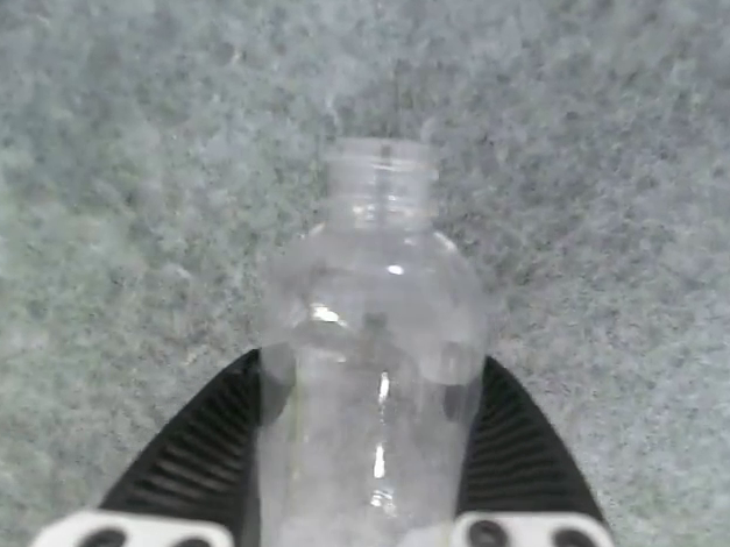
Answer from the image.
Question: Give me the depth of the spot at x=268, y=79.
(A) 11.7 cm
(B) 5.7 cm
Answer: (A) 11.7 cm

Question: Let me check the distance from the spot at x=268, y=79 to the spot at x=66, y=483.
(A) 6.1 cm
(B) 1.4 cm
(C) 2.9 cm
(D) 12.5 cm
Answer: (D) 12.5 cm

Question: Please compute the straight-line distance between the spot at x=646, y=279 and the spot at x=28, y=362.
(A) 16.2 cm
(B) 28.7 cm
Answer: (A) 16.2 cm

